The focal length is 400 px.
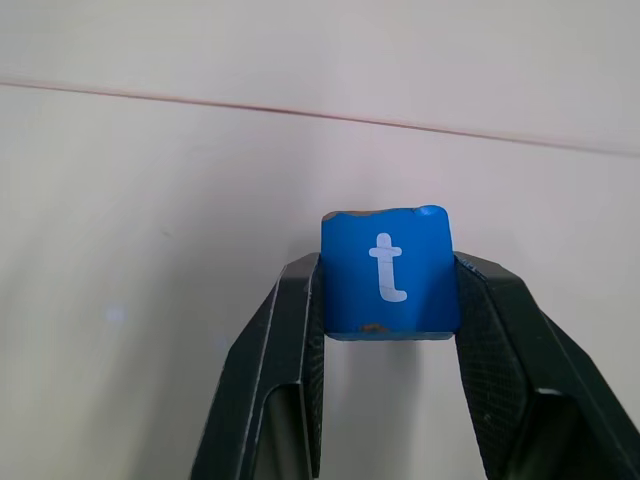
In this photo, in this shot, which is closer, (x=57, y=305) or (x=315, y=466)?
(x=315, y=466)

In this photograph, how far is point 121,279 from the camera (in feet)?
0.415

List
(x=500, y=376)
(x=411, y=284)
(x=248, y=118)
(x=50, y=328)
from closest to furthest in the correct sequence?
(x=500, y=376) → (x=411, y=284) → (x=50, y=328) → (x=248, y=118)

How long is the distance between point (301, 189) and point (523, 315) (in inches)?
3.73

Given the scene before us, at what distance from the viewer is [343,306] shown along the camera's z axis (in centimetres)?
9.2

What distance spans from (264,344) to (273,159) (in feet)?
0.328

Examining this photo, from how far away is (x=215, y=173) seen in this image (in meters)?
0.149

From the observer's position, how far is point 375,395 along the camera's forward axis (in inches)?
4.13

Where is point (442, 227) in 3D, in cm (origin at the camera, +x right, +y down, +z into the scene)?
(3.0, -0.3, 9.4)

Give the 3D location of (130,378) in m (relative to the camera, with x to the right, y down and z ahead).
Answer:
(-0.053, 0.040, 0.111)

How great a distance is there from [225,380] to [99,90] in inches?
6.24

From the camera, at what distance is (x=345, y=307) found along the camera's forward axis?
0.092 metres

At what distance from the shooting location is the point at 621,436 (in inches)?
2.14

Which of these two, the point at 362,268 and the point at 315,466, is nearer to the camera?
the point at 315,466

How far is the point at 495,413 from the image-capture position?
0.220 ft

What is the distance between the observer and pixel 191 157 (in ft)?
0.498

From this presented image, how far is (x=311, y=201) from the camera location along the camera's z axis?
14.4 cm

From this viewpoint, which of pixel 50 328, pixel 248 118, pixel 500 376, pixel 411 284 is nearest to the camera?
pixel 500 376

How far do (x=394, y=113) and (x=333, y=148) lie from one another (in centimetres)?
3.1

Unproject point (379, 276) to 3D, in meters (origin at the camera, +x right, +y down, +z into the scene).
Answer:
(0.015, 0.009, 0.092)

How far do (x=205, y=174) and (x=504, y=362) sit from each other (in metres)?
0.120

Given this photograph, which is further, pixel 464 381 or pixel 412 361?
pixel 412 361
